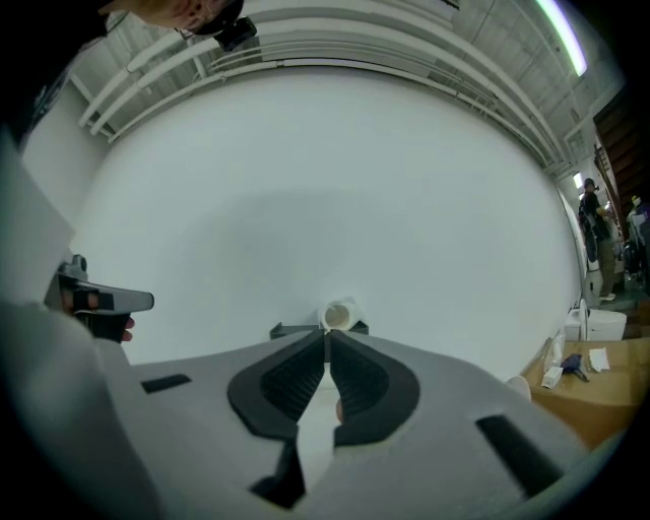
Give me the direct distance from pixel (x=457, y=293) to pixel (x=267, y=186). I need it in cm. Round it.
58 cm.
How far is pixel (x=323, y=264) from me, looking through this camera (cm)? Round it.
33 cm.
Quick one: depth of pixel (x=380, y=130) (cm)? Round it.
47 cm.
